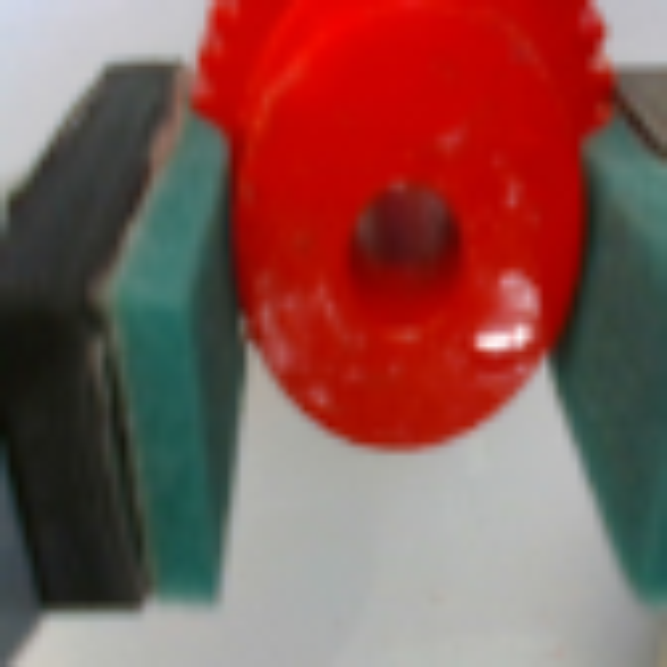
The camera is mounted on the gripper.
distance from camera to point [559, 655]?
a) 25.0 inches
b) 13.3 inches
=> b) 13.3 inches
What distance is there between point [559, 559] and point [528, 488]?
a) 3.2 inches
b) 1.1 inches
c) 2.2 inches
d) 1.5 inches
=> c) 2.2 inches
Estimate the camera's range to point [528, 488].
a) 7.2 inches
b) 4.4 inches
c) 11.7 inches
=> c) 11.7 inches
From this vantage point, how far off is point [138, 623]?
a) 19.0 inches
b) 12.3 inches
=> b) 12.3 inches
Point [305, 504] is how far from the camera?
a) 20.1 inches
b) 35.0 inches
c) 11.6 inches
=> c) 11.6 inches
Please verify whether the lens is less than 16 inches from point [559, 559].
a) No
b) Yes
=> b) Yes
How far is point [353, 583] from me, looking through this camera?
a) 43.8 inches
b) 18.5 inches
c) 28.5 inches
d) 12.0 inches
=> d) 12.0 inches
